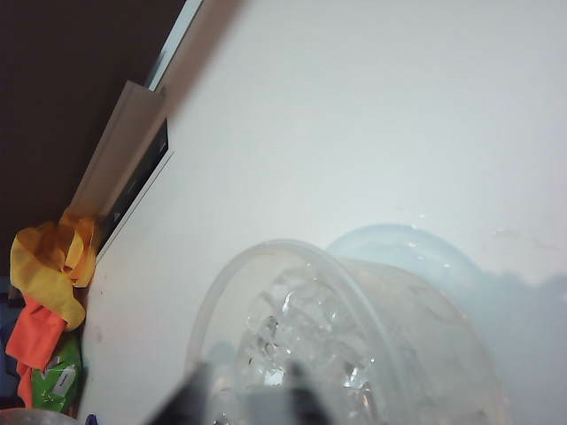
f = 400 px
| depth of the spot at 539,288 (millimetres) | 160 |
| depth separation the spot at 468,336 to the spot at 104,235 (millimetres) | 567 |
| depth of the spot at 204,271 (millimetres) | 396 |
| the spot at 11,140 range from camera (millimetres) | 624 |
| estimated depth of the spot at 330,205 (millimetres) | 264 |
